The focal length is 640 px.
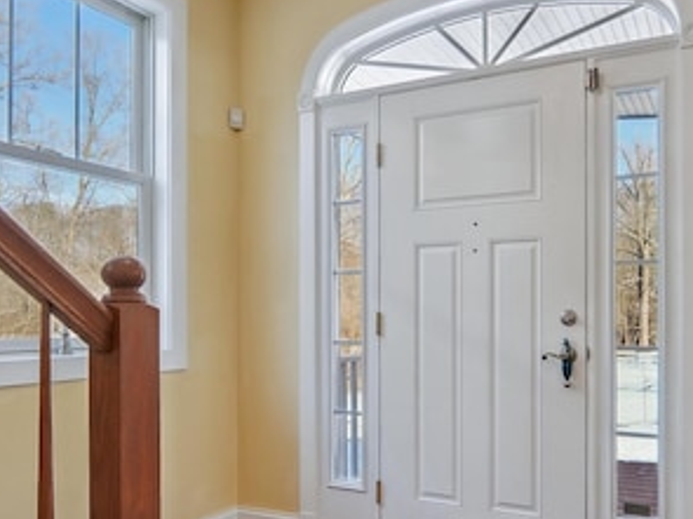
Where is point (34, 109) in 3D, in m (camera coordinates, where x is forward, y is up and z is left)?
(2.64, 0.53, 1.11)

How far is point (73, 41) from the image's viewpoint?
283 centimetres

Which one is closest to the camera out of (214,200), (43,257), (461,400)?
(43,257)

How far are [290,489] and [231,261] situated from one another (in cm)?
113

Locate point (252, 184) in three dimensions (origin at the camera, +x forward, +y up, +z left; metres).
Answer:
(3.30, 0.35, 0.43)

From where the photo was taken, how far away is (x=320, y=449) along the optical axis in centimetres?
296

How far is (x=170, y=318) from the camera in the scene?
9.71 ft

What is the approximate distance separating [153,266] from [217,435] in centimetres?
84

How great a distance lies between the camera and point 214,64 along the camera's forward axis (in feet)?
10.8

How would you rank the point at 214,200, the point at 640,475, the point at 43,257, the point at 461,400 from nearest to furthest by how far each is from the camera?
the point at 43,257 → the point at 640,475 → the point at 461,400 → the point at 214,200

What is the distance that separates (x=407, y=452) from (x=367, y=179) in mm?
1218

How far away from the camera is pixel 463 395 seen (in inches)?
103

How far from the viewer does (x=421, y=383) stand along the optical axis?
8.95ft

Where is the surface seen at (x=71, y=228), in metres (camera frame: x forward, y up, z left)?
(2.73, 0.10, 1.04)

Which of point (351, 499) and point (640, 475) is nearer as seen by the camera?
point (640, 475)

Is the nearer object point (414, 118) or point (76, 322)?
point (76, 322)

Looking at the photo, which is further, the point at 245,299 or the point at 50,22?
the point at 245,299

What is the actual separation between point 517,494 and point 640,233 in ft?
3.72

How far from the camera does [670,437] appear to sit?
2.14 meters

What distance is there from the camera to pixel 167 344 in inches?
115

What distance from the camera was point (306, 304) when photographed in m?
3.03

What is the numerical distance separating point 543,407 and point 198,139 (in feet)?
6.42

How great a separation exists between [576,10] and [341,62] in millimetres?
1089
